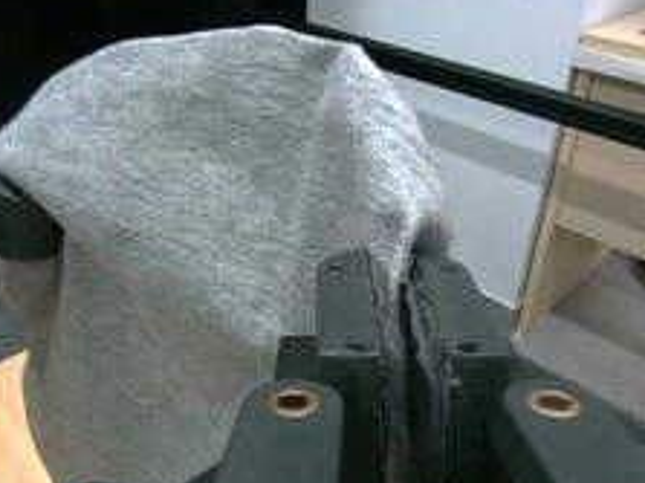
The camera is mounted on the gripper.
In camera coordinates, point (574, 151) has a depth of 130.2 cm.
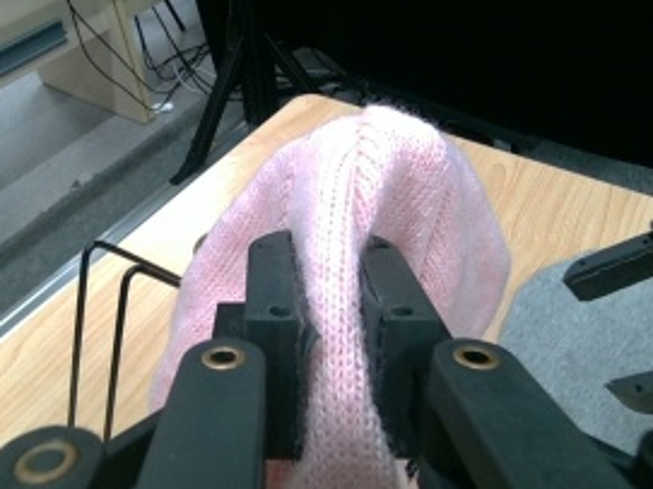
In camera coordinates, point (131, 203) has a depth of 136.0 cm.
